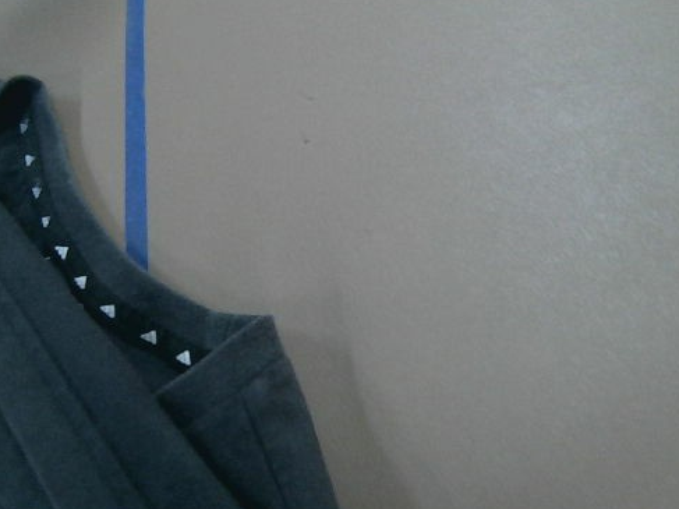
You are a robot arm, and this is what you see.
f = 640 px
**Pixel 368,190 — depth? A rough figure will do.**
~24 cm.

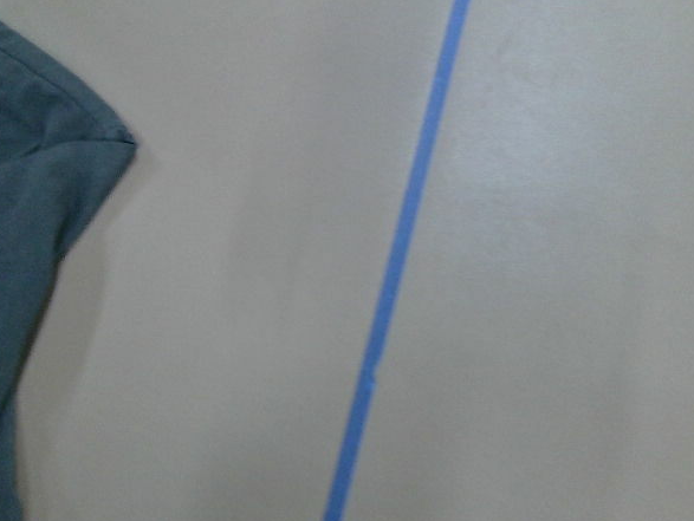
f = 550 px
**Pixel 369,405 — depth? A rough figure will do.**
~30 cm.

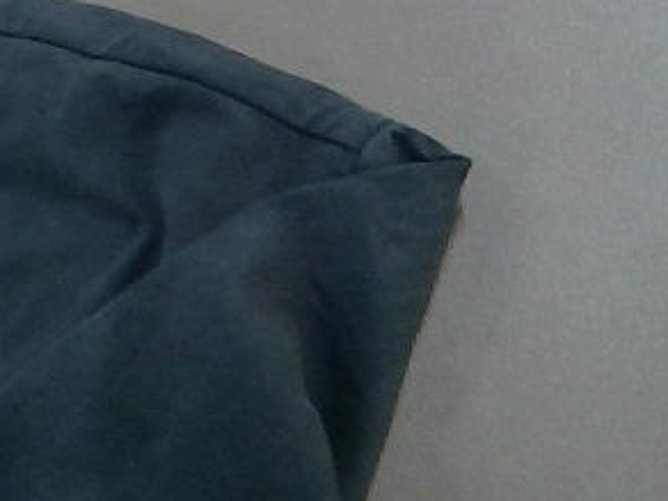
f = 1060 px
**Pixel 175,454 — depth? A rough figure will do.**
~19 cm.

